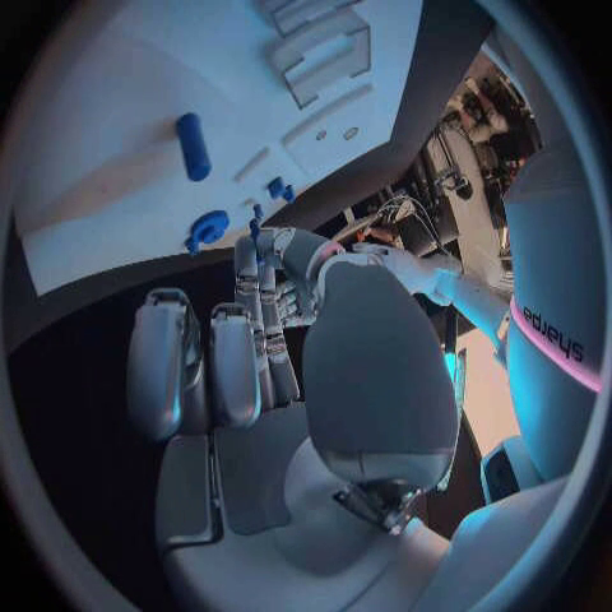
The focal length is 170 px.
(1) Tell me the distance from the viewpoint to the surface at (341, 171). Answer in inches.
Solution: 12.1 in
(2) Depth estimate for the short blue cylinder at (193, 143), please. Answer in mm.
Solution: 73 mm
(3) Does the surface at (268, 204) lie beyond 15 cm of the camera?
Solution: yes
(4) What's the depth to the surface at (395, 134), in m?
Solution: 0.229 m
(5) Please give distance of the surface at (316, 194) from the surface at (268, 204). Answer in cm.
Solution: 14.2 cm
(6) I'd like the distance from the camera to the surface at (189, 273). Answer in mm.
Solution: 352 mm
